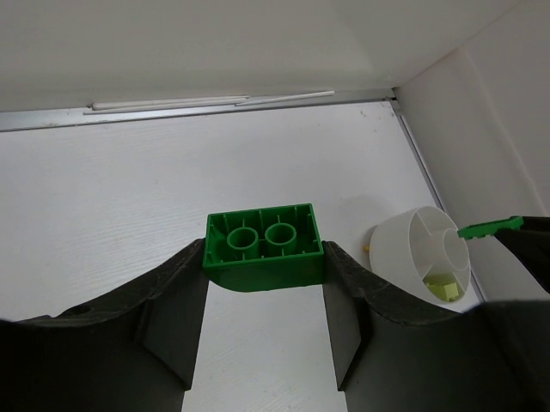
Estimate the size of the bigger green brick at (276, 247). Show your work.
Actual span ≈ 4.7 cm
Edges: (205, 255), (320, 243)
Span in pixels = √((320 − 205)² + (255 − 243)²) = 116 px
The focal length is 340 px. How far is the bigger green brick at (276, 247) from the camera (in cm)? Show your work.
Depth = focal length × actual span / span in pixels = 340 × 4.7 / 116 = 13.8 cm
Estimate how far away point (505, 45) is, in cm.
62.3
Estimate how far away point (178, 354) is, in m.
0.104
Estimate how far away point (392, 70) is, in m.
0.678
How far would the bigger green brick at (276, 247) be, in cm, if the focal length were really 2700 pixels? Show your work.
Depth = focal length × actual span / span in pixels = 2700 × 4.7 / 116 = 109.4 cm
